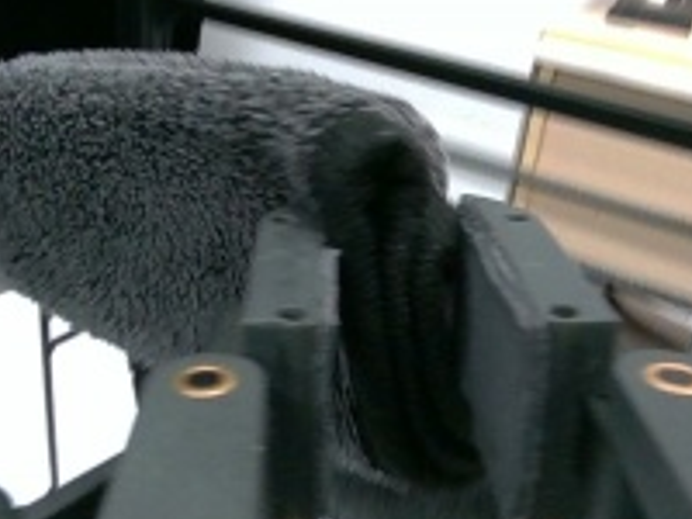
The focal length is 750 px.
What's the range from the camera to the towel at (167, 202)? Use millimetres. -> 118
Tell me how far into the scene the spot at (36, 454) sits, measured from the camera. Use millimetres. -> 469
Which of the spot at (247, 396) or the spot at (15, 361) is the shorter distance from the camera? -> spot at (247, 396)
Checking: how far is the spot at (105, 257) from my camera right now? Use millimetres. -> 132
Which object has the greater depth, the spot at (565, 157) or the spot at (309, 119)? -> spot at (565, 157)
Along the viewing direction, how far away is the spot at (662, 171)? Use millimetres. -> 1305
